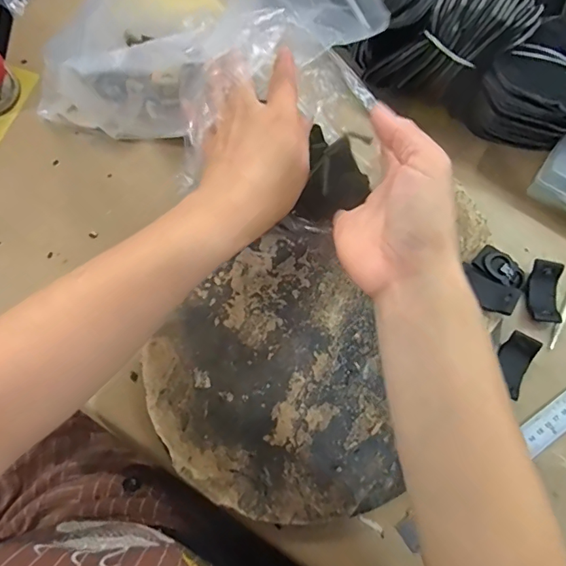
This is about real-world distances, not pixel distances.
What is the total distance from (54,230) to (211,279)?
0.17 metres

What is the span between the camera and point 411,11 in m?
0.40

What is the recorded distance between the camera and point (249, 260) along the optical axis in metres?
0.41

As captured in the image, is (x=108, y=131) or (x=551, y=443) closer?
(x=551, y=443)

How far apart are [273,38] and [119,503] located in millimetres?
379

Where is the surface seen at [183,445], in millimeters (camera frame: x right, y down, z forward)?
(-80, 131, 360)

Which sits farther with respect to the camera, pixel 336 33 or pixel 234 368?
pixel 234 368

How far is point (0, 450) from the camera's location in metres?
0.27

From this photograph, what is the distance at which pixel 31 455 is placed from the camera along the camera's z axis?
0.44m

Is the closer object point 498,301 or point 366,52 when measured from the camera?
point 498,301

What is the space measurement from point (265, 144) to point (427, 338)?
0.532 ft

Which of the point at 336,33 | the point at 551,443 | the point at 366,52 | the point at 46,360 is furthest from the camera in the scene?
the point at 366,52

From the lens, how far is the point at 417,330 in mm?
239

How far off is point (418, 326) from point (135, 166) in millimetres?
337

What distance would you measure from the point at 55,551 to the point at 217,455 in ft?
0.41

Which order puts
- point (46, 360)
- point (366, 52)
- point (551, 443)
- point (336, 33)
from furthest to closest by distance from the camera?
point (366, 52) > point (551, 443) > point (336, 33) > point (46, 360)

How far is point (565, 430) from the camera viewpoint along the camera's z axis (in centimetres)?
37.4

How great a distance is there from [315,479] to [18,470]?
283mm

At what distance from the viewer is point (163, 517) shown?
14.36 inches

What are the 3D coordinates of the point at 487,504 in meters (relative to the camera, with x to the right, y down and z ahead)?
(0.105, 0.113, 0.226)

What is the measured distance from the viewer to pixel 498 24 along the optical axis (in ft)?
1.24

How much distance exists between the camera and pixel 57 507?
1.234 ft

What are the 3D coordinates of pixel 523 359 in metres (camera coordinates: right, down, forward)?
(0.212, 0.068, 0.392)
